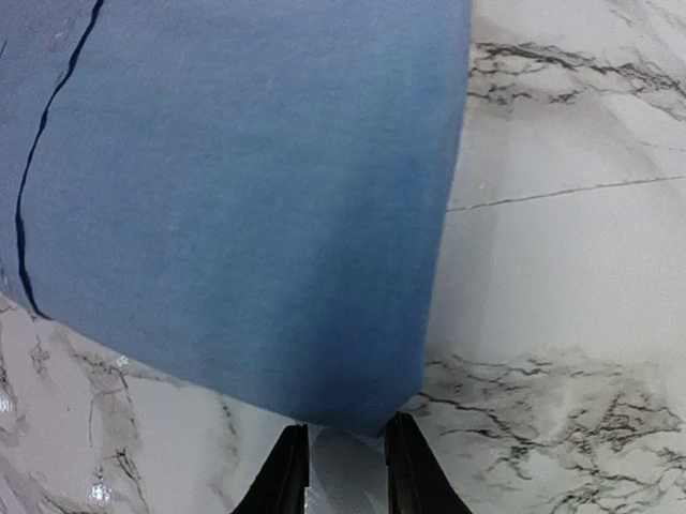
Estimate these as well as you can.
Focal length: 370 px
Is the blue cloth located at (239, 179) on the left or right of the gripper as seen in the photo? Left
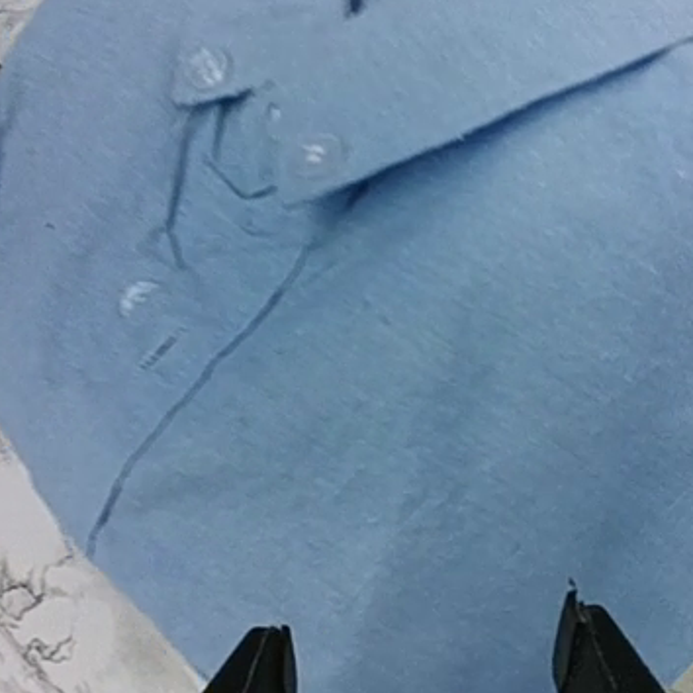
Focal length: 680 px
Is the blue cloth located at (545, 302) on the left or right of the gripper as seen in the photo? Right
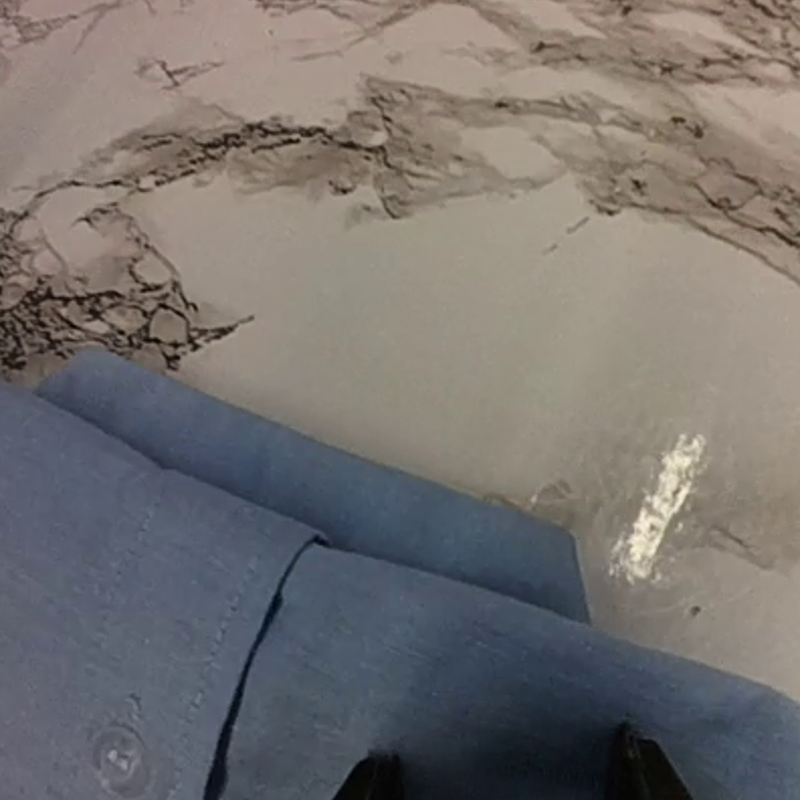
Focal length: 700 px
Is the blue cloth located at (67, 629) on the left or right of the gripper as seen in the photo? Left
